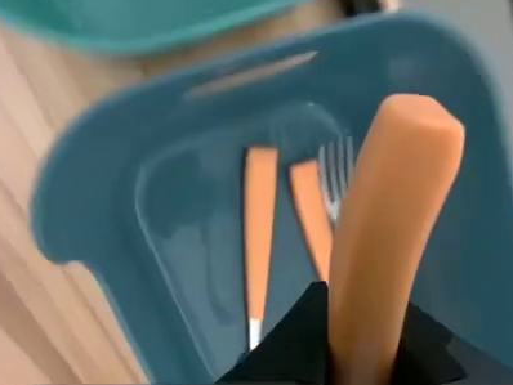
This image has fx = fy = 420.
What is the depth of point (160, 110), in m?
0.169
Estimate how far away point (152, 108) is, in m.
0.162
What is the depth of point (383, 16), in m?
0.156
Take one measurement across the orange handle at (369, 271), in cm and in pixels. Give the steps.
Actual span ≈ 1.4 cm
Endpoints: (331, 261), (412, 284)
Span in pixels = √((412 − 331)² + (284 − 261)²) = 84 px
